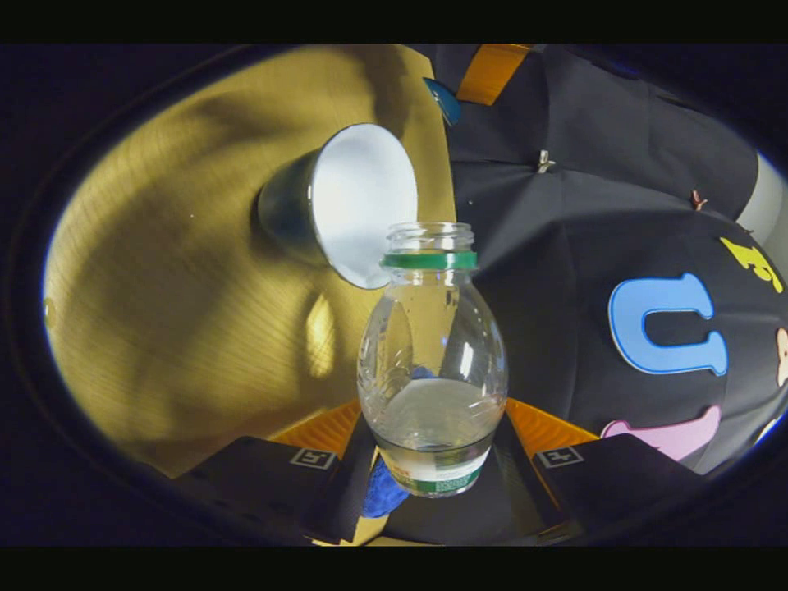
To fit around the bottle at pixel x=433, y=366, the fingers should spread 58 millimetres.
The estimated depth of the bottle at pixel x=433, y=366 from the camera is 93 millimetres.
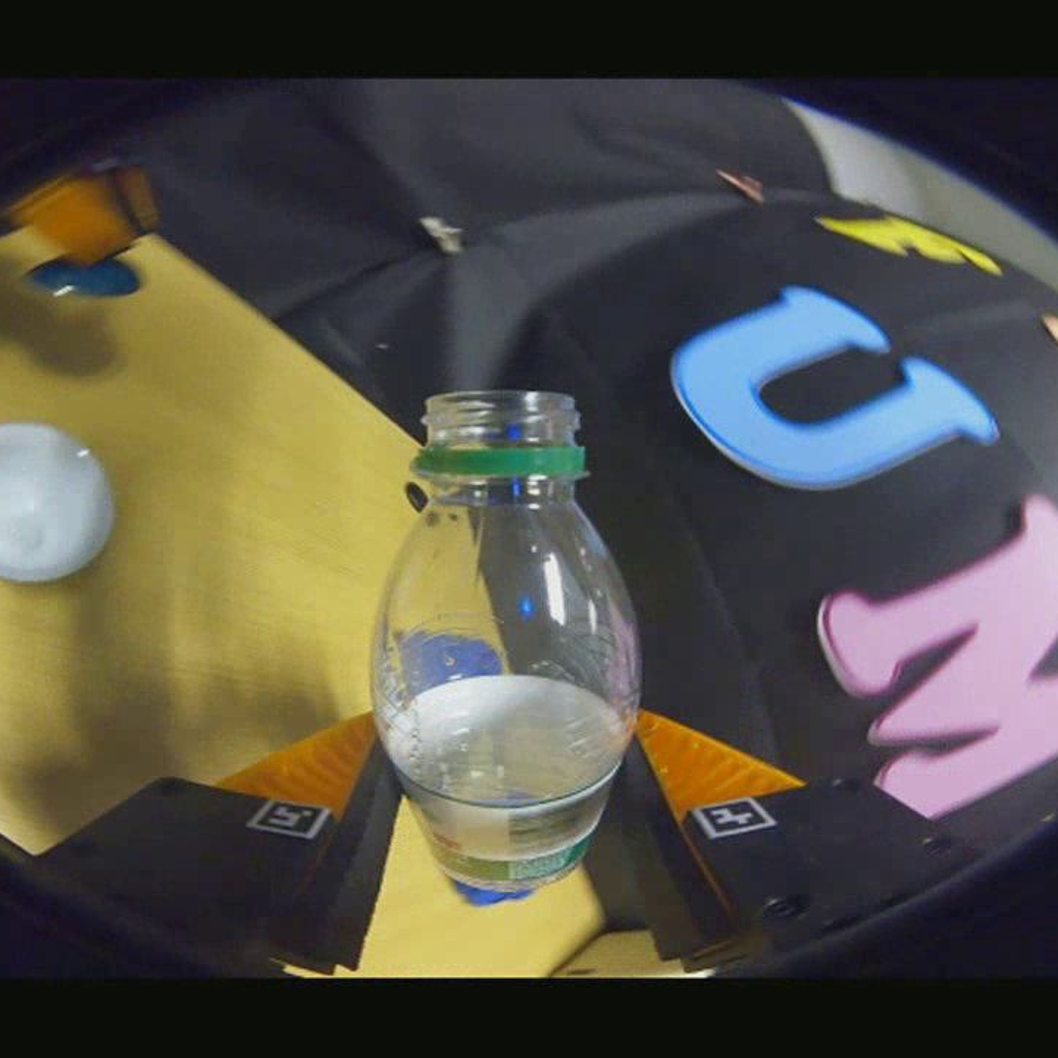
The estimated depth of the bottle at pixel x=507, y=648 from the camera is 93 millimetres.
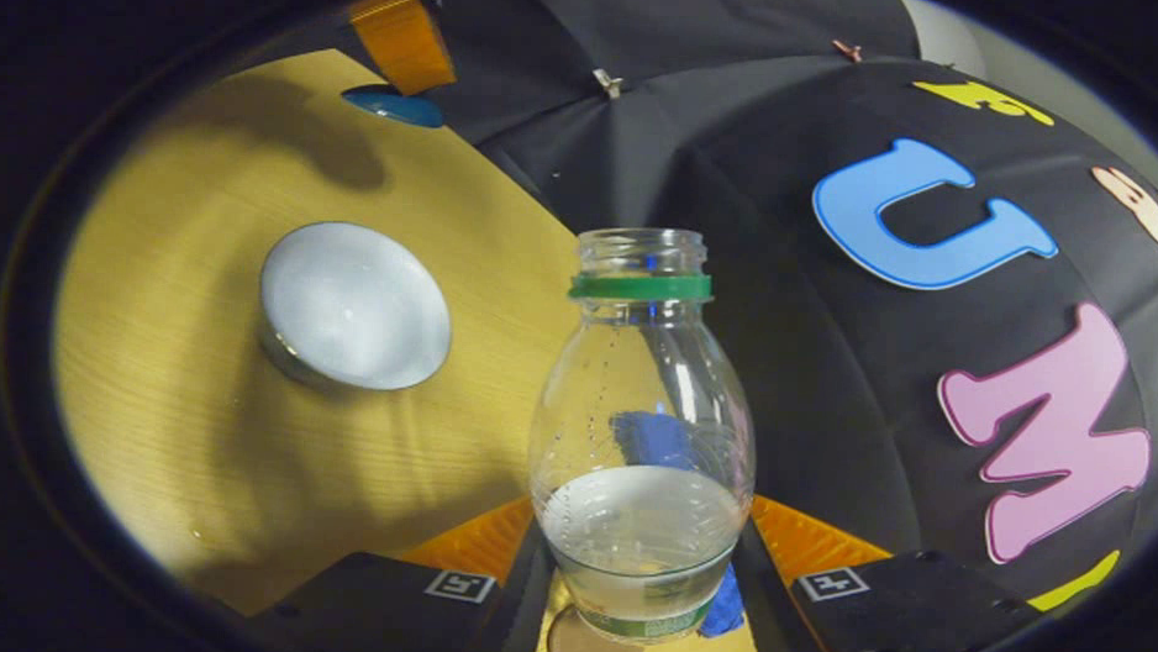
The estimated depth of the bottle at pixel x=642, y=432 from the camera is 93 millimetres.
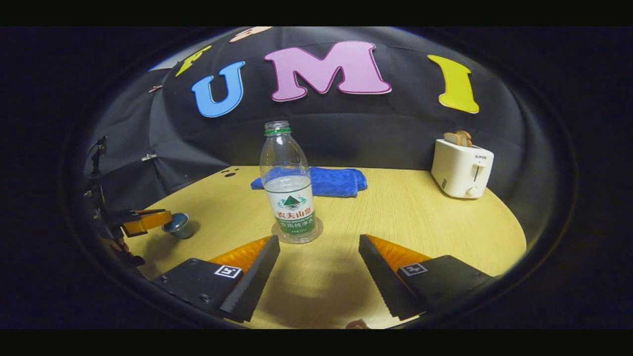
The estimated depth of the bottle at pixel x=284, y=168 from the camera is 191 millimetres.
